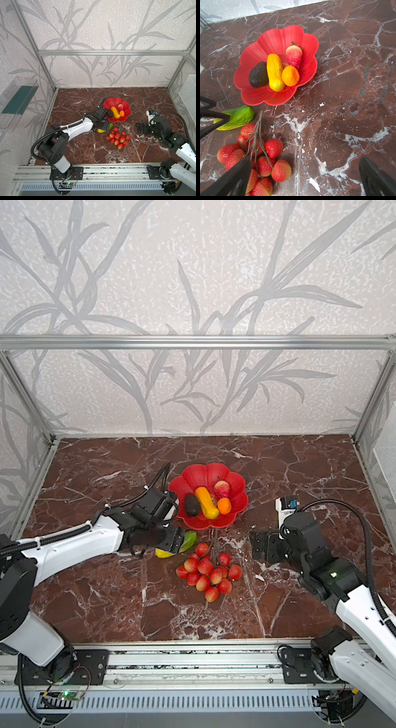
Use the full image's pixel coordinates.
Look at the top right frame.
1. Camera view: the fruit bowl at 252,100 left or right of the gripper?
Should be left.
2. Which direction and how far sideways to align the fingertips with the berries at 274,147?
Should be 60 mm left.
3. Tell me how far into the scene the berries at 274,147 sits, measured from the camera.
Roughly 235 mm.
